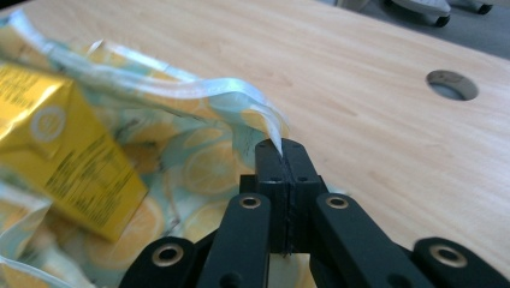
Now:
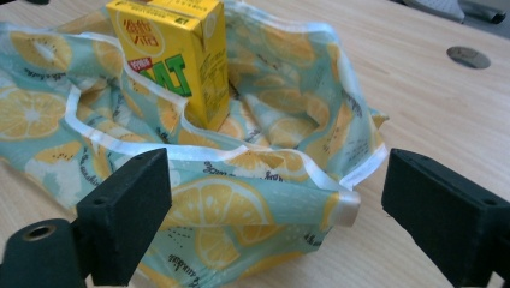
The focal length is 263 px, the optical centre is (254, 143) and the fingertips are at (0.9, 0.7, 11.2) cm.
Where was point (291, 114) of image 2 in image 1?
[221, 194]
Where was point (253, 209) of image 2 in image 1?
out of view
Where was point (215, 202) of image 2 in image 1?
out of view
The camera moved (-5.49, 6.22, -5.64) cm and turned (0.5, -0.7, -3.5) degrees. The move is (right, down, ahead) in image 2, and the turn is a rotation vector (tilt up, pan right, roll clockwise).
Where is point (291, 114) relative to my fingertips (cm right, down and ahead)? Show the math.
Same point in image 1: (221, 194)
Lens distortion: small
Corrected for the turn = (221, 194) rotated by (-0.5, 0.7, 3.5) degrees = (221, 194)
Parallax in y = 194 - 114 = 80 px
Pixels from centre = 194 - 143 = 51 px
Depth = (focal length * move down - pixels from centre * move ahead) / parallax = (263 * 6.22 - 51 * (-5.64)) / 80 = (1635.86 - (-287.64)) / 80 = 1923.5 / 80 = 24.0 cm
Right of the camera = (x - centre x) * depth / focal length = (291 - 254) * 24.0 / 263 = 3.4 cm
Down from the camera = (y - centre y) * depth / focal length = (114 - 143) * 24.0 / 263 = -2.6 cm
Offset = (right, down, depth) - fingertips = (3.4, -2.6, 24.0) - (0.9, 0.7, 11.2) = (2.5, -3.3, 12.8) cm
Would closing now pinch that exact spot? no
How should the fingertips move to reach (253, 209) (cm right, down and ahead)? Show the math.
Same point in image 1: out of view, so can't triangulate
Depth: about 12.6 cm
Right of the camera = (x - centre x) * depth / focal length = (253 - 254) * 12.6 / 263 = 0.0 cm
Down from the camera = (y - centre y) * depth / focal length = (209 - 143) * 12.6 / 263 = 3.2 cm
Offset = (right, down, depth) - fingertips = (0.0, 3.2, 12.6) - (0.9, 0.7, 11.2) = (-0.9, 2.5, 1.4) cm
Would closing now pinch that exact spot? no
